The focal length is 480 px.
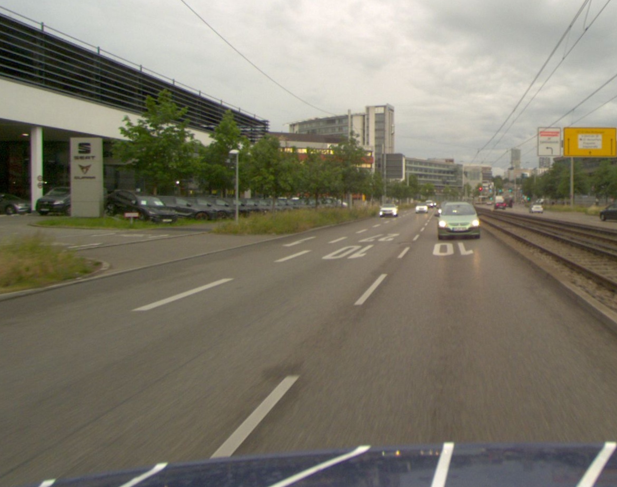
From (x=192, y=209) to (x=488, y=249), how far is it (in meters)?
22.8

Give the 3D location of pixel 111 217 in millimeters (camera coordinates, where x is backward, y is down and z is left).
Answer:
(-30254, -1521, 9916)

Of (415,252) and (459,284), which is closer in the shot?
(459,284)

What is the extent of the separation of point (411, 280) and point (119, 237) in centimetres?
1584

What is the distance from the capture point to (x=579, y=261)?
11.5 m

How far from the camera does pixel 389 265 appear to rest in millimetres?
12751

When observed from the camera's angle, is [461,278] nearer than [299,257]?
Yes

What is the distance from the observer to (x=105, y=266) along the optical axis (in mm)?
15270

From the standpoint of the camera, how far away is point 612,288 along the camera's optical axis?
7.00 m

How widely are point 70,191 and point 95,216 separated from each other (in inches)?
76.7

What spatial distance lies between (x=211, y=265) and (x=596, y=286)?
10.8 meters

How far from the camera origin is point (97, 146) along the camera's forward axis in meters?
31.6

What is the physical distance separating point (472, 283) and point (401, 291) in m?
1.43

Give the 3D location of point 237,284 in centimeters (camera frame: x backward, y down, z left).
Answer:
(-1138, 86, 134)

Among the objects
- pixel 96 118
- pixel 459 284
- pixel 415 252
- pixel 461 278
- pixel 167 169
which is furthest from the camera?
pixel 96 118

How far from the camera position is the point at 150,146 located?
1417 inches

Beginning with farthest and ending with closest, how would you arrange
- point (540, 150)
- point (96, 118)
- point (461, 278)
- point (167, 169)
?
point (96, 118) > point (540, 150) > point (167, 169) > point (461, 278)

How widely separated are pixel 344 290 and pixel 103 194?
25562 millimetres

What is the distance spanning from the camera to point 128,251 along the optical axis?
18.4 meters

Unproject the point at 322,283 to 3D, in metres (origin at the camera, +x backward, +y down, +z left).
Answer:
(-10.61, 0.85, -0.43)

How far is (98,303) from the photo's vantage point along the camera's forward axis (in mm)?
10521

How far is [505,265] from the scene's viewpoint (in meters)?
11.0

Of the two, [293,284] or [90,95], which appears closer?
[293,284]
